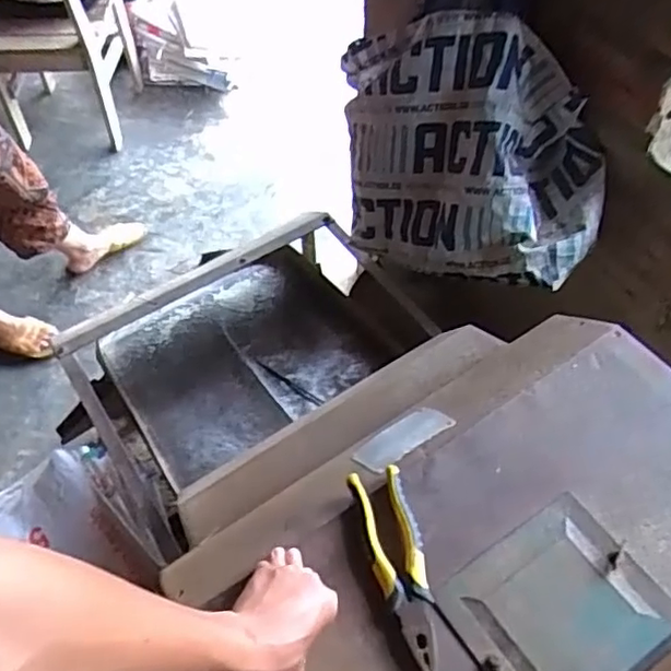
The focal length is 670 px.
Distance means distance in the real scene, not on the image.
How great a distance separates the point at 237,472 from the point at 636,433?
484mm

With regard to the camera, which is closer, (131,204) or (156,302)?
(156,302)

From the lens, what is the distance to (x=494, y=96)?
0.96 m

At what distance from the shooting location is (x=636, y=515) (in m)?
0.68

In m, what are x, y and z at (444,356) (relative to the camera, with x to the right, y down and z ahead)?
(0.156, 0.031, 0.961)

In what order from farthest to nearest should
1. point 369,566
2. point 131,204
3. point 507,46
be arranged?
1. point 131,204
2. point 507,46
3. point 369,566

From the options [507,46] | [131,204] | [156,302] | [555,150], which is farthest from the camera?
[131,204]

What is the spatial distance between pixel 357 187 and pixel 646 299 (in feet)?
1.75

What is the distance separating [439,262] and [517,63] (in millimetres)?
325

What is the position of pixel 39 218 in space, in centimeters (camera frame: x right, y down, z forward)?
(-71.1, -28.3, 161.0)

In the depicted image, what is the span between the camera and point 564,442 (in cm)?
71.9

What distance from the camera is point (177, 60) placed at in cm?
237.7

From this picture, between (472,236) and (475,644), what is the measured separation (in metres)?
0.63

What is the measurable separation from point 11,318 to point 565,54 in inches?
55.54

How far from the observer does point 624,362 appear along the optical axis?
77.7cm

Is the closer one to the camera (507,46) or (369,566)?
(369,566)

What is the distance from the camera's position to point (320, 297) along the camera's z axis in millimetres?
1424

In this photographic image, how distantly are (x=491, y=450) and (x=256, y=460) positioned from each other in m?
0.32

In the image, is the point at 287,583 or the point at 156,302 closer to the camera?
the point at 287,583

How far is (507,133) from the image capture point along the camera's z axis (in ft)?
3.24

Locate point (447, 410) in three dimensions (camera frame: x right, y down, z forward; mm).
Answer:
(132, 88, 787)

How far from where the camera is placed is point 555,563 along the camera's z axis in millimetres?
651

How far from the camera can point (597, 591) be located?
0.63 m
